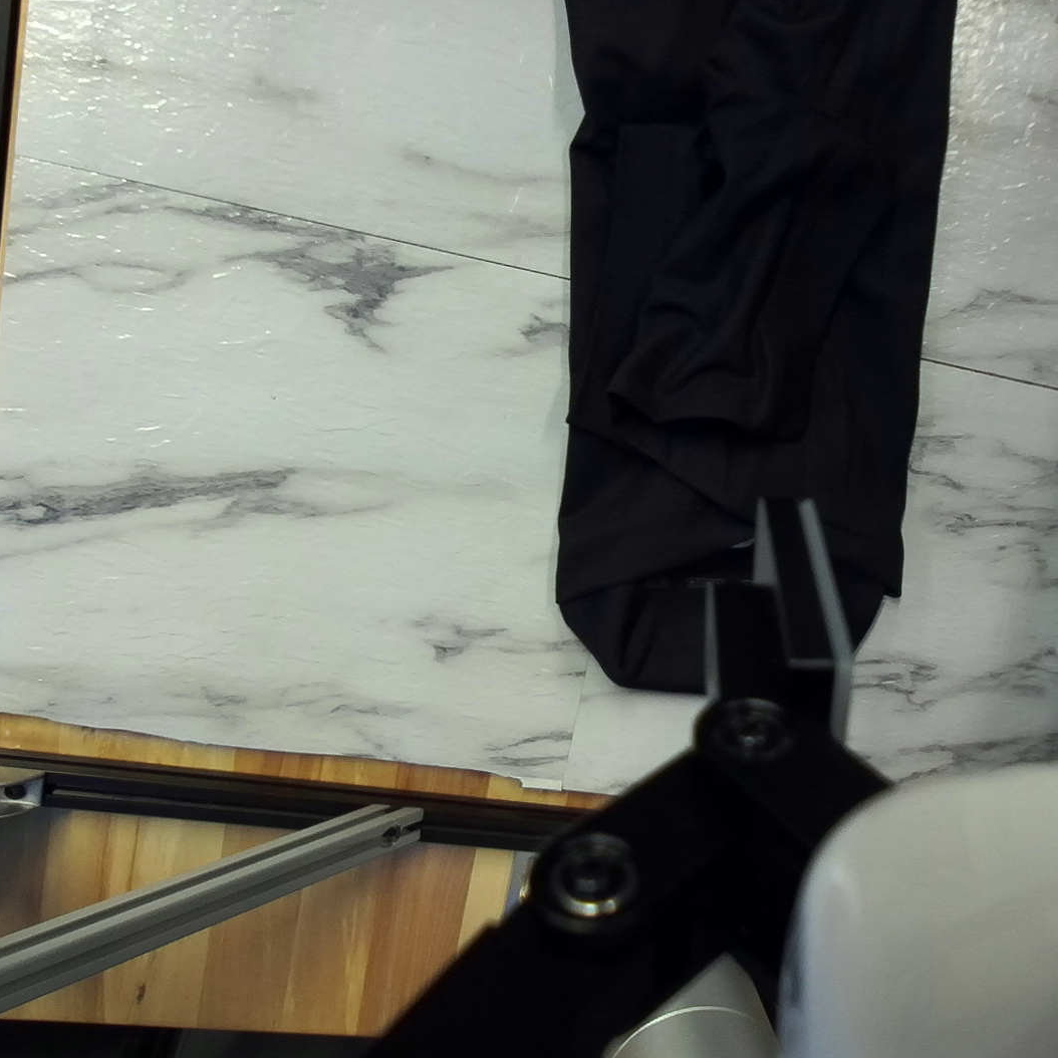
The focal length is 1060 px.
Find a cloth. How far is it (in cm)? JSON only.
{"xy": [765, 77], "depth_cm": 48.5}
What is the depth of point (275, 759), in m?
0.564
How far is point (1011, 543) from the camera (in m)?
0.615
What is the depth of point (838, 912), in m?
0.072
